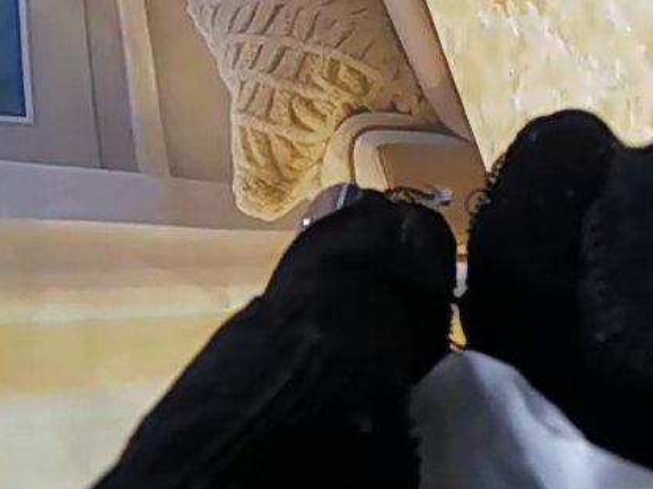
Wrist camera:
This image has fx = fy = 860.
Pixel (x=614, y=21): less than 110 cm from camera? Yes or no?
yes

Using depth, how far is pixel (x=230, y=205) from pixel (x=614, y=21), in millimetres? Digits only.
259

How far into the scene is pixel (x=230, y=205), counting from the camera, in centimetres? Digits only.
55.7

